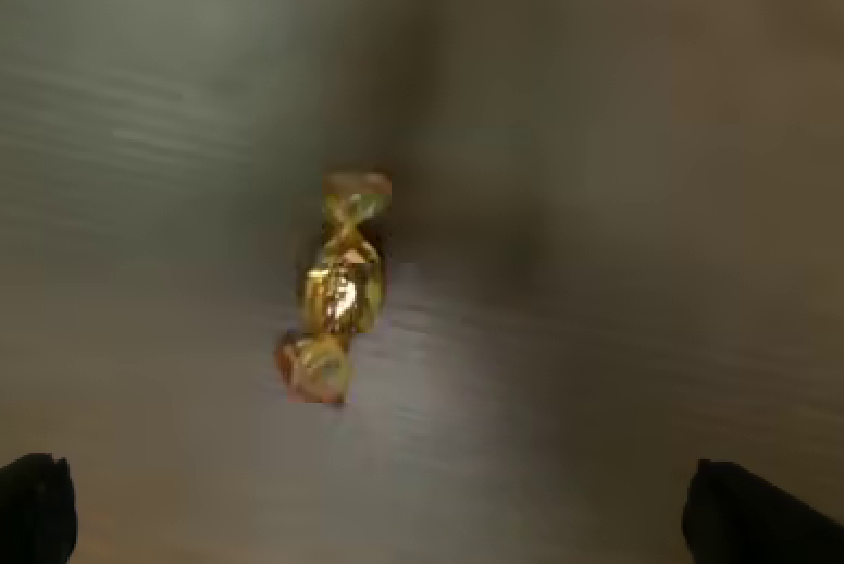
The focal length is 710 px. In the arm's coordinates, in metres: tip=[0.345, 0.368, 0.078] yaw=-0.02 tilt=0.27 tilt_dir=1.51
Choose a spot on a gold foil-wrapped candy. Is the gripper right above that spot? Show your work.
Gold foil-wrapped candy: at (329, 288)
Going straight down, the gripper lands at: (389, 298)
Error right in the image ≈ -0.014 m
Error up in the image ≈ 0.004 m
Image right, in the arm's axes = (cos(yaw), sin(yaw)) = (cos(-0.02), sin(-0.02)) = (1.000, -0.020)
Image up, in the arm's axes = (-sin(yaw), cos(yaw)) = (0.020, 1.000)
Move = error right × image right + error up × image up = -0.014 × (1.000, -0.020) + 0.004 × (0.020, 1.000) = (-0.014, 0.004) m
Target = tip + move = (0.345, 0.368) + (-0.014, 0.004) = (0.331, 0.372) m
Distance to move = √((-0.014)² + 0.004²) = 0.015 m
Lined up (within 0.02 m)? 0.015 < 0.02, so yes
